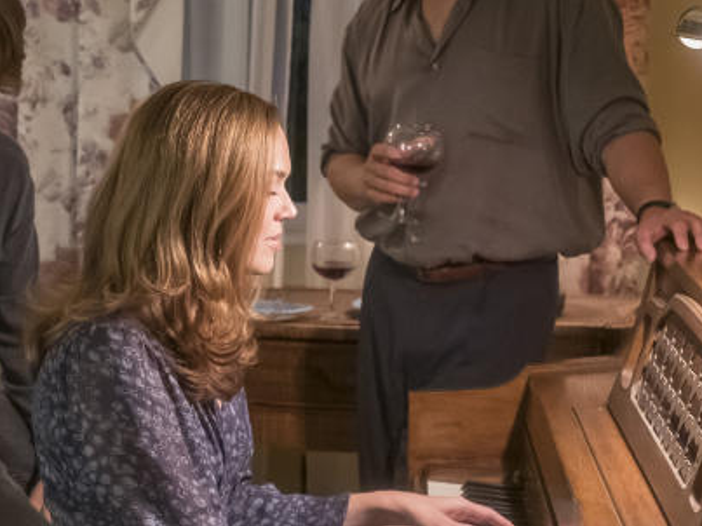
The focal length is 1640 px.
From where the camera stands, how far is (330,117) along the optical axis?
3.47m

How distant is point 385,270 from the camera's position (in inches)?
115

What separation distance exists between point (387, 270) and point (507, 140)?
32cm

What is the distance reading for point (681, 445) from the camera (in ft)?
6.22

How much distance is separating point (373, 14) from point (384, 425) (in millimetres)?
757

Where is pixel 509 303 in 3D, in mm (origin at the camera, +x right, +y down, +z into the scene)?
(272, 71, 2835)

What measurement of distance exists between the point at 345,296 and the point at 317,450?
38 centimetres

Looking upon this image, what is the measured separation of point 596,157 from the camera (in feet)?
9.15

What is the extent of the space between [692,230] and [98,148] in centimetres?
156

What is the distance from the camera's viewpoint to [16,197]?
2.84m

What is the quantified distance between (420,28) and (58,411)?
4.65 feet

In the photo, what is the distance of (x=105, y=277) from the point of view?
178cm

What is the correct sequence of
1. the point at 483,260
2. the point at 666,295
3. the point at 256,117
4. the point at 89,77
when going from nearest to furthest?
the point at 256,117, the point at 666,295, the point at 483,260, the point at 89,77

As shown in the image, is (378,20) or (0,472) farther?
(378,20)

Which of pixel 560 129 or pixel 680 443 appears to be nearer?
pixel 680 443

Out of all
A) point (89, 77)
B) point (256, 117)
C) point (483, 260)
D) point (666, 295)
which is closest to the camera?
point (256, 117)

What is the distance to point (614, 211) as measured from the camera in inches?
135

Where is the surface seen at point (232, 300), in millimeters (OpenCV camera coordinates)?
(-132, 42, 1817)

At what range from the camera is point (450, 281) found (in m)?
2.85

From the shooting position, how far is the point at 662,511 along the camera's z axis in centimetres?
181

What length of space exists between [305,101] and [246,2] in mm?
250

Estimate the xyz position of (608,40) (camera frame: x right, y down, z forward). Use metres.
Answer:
(0.44, -0.38, 2.83)
